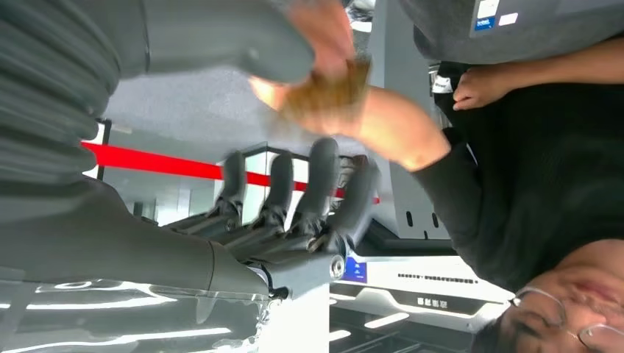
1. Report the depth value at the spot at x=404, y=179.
99.0cm.
